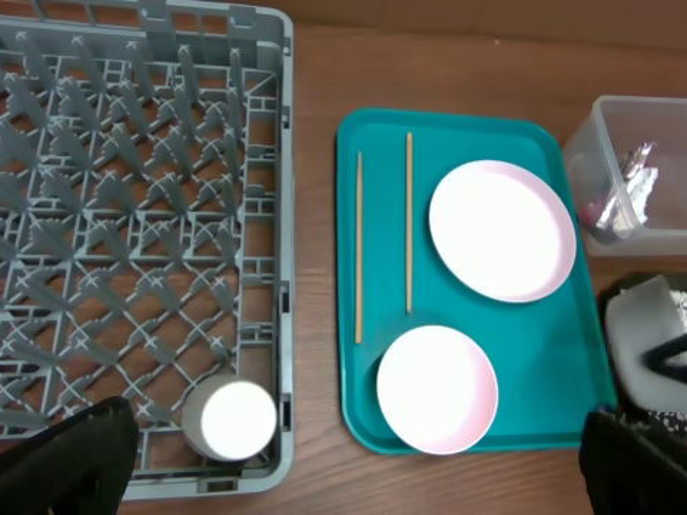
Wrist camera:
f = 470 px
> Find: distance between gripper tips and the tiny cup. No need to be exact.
28 centimetres
